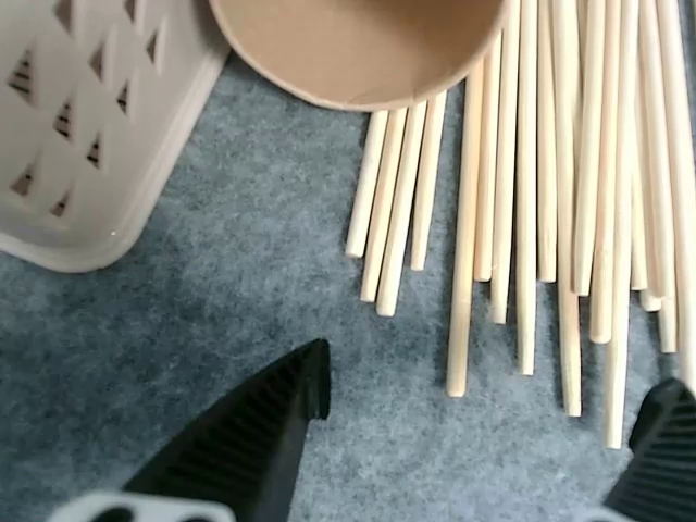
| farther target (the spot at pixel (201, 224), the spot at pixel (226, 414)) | the spot at pixel (201, 224) |
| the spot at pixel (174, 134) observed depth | 15.0cm |
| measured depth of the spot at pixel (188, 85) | 15.1cm |
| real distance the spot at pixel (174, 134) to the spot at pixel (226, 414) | 9.3cm |
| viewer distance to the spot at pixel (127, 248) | 14.3cm |
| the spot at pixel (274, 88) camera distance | 15.9cm |
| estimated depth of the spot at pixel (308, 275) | 14.8cm |
